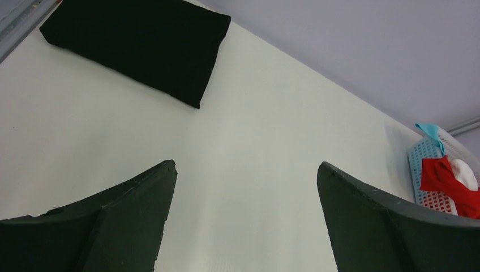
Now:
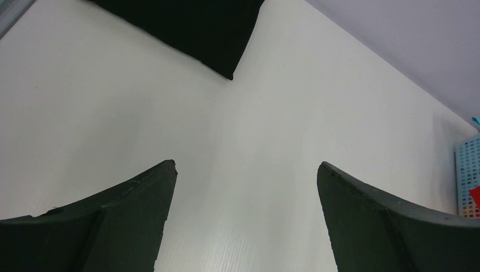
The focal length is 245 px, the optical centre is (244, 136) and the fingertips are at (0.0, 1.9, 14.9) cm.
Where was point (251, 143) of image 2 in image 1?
[223, 161]
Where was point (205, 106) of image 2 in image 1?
[177, 133]
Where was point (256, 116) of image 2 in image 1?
[225, 138]
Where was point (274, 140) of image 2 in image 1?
[246, 157]
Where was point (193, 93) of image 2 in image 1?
[165, 122]
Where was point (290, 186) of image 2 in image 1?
[267, 195]
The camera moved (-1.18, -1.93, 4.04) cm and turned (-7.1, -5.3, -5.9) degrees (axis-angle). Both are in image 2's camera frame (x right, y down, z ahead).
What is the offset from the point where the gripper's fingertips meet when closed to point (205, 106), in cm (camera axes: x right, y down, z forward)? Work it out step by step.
Same point in image 1: (177, 133)
Lens distortion: small
Without the rotation = (177, 133) rotated by (7.1, 5.3, 5.9) degrees = (202, 97)
Shift in y = 97 - 106 = -9 px, too small to triangulate
Depth by eye: about 37.0 cm
Right of the camera: about -5.8 cm
Down from the camera: about -4.4 cm
Offset = (right, down, depth) - fingertips = (-5.8, -4.4, 37.0) - (0.0, 1.9, 14.9) = (-5.8, -6.3, 22.1) cm
Between the fingers? no
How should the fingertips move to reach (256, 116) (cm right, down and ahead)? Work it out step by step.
Same point in image 1: (225, 138)
Lens distortion: small
Without the rotation = (225, 138) rotated by (7.1, 5.3, 5.9) degrees = (249, 107)
Shift in y = 107 - 116 = -9 px, too small to triangulate
Depth by eye: about 40.7 cm
Right of the camera: about 2.1 cm
Down from the camera: about -3.2 cm
Offset = (right, down, depth) - fingertips = (2.1, -3.2, 40.7) - (0.0, 1.9, 14.9) = (2.1, -5.1, 25.8) cm
Between the fingers? no
